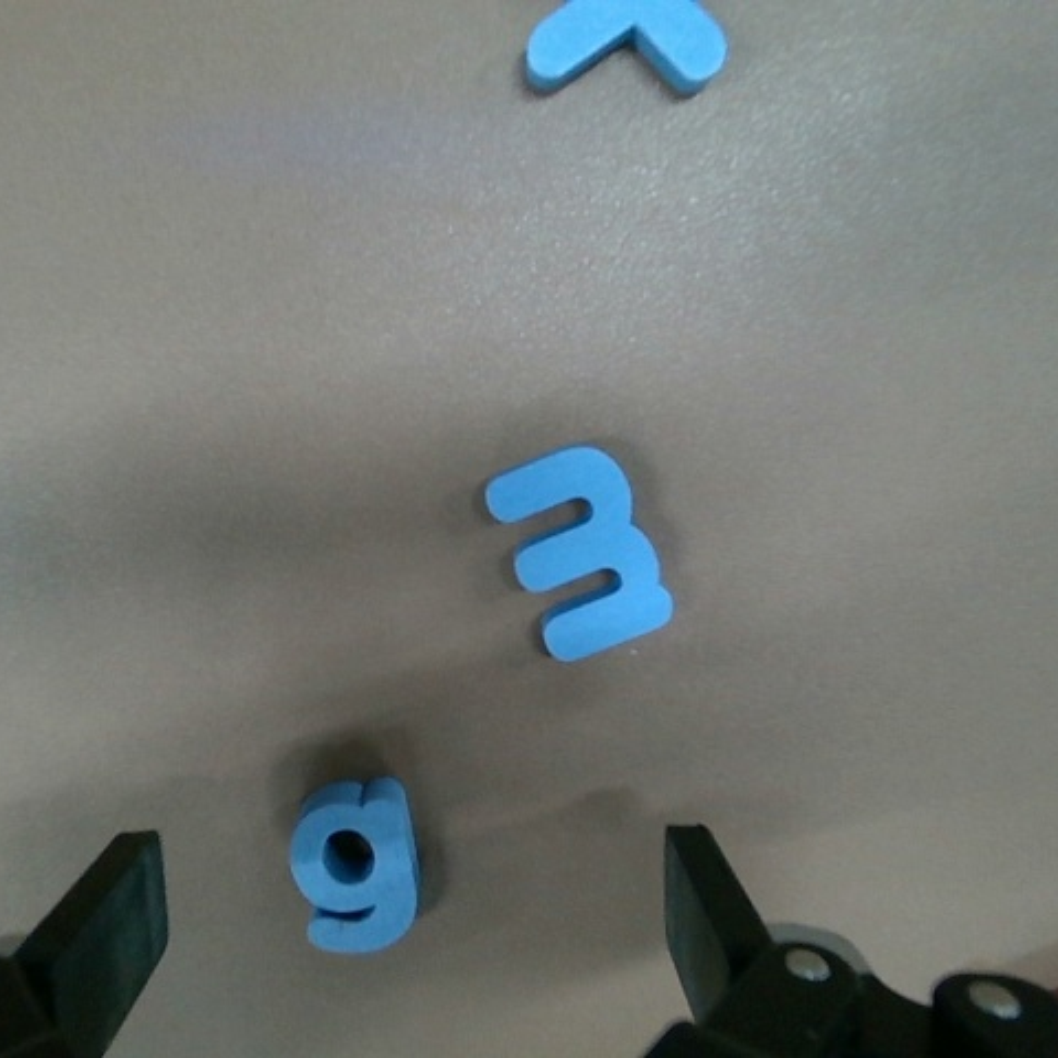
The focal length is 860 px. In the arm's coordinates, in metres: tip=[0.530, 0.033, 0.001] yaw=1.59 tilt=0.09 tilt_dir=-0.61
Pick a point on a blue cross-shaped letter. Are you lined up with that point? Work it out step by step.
Blue cross-shaped letter: at (675, 34)
Going straight down, the gripper lands at: (415, 843)
Error right in the image ≈ 0.045 m
Error up in the image ≈ 0.140 m
Image right, in the arm's axes = (cos(yaw), sin(yaw)) = (cos(1.59), sin(1.59)) = (-0.019, 1.000)
Image up, in the arm's axes = (-sin(yaw), cos(yaw)) = (-1.000, -0.019)
Move = error right × image right + error up × image up = 0.045 × (-0.019, 1.000) + 0.140 × (-1.000, -0.019) = (-0.141, 0.042) m
New position = tip + move = (0.530, 0.033) + (-0.141, 0.042) = (0.389, 0.075) m
Length of the move = √((-0.141)² + 0.042²) = 0.147 m
Lined up (within 0.02 m)? 0.147 ≥ 0.02, so no
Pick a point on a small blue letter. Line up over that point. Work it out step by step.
Small blue letter: at (351, 843)
Going straight down, the gripper lands at: (415, 843)
Error right in the image ≈ -0.013 m
Error up in the image ≈ -0.005 m
Image right, in the arm's axes = (cos(yaw), sin(yaw)) = (cos(1.59), sin(1.59)) = (-0.019, 1.000)
Image up, in the arm's axes = (-sin(yaw), cos(yaw)) = (-1.000, -0.019)
Move = error right × image right + error up × image up = -0.013 × (-0.019, 1.000) + (-0.005) × (-1.000, -0.019) = (0.005, -0.013) m
New position = tip + move = (0.530, 0.033) + (0.005, -0.013) = (0.535, 0.020) m
Length of the move = √(0.005² + (-0.013)²) = 0.014 m
Already lined up (within 0.02 m)? 0.014 < 0.02, so yes
